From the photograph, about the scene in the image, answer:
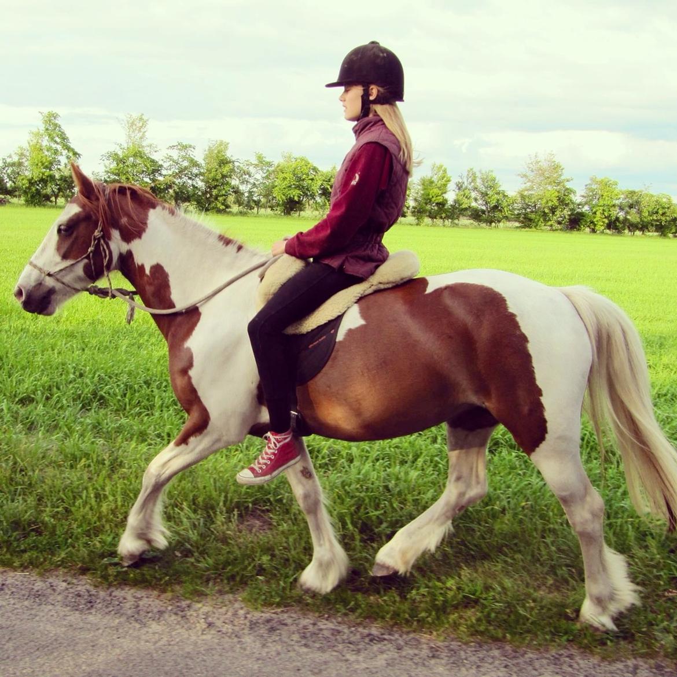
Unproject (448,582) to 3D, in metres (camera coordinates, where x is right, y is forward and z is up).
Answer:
(0.56, 3.37, -1.23)

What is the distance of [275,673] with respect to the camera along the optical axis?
2.66 m

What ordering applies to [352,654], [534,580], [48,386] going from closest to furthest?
[352,654], [534,580], [48,386]

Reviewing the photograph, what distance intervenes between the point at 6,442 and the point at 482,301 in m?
3.63

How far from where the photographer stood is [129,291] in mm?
3951

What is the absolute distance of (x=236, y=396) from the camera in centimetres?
346

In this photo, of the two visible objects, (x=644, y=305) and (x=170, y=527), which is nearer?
(x=170, y=527)

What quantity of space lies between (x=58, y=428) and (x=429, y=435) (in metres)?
2.96

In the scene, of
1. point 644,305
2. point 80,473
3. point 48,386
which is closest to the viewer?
point 80,473

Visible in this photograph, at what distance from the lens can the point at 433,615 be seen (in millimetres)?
3104

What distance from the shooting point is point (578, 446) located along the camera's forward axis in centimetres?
312

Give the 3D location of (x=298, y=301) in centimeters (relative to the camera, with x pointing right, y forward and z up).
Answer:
(-19, 324, 18)

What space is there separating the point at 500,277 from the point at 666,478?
1313 millimetres

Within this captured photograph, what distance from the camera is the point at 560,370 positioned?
119 inches

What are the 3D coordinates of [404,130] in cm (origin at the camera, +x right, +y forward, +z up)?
(31, 315, 98)

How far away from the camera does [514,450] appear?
5133mm

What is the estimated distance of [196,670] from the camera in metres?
2.67

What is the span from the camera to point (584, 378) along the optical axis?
10.2 feet

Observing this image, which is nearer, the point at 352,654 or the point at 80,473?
the point at 352,654

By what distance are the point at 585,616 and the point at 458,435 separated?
3.69 ft

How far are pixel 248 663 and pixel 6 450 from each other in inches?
111

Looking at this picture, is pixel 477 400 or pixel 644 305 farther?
pixel 644 305

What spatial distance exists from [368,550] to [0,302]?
29.5 feet
